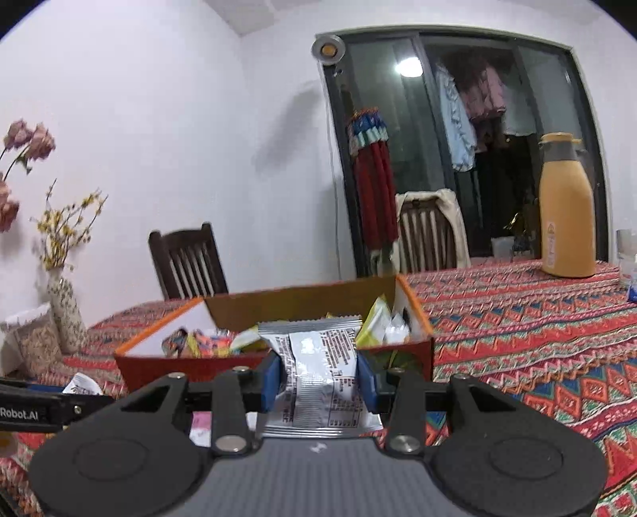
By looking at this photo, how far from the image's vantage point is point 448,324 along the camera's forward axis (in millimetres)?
395

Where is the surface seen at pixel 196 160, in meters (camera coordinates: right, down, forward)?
(-0.589, -0.611, 1.242)

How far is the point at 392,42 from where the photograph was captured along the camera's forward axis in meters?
1.657

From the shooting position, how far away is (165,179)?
1.023 metres

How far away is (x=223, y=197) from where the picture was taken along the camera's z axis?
1492mm

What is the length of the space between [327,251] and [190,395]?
194.6 centimetres

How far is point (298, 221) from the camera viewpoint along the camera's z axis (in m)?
1.970

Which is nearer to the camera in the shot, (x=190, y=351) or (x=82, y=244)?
(x=190, y=351)

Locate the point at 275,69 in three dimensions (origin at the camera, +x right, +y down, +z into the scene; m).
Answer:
(-0.325, -1.603, 1.734)

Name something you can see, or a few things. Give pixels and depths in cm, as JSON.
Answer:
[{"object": "box", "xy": [191, 367], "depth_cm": 24.7}, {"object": "silver packet", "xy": [318, 370], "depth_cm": 13.1}]

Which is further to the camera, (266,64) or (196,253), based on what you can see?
(266,64)

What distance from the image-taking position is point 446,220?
1555 mm

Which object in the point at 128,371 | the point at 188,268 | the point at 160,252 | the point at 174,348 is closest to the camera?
the point at 128,371

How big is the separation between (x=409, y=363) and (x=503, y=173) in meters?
3.857

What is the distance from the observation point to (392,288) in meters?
0.433

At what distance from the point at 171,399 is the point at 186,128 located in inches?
57.06

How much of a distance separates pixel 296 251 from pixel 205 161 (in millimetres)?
898

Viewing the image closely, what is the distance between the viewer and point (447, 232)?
156.7 cm
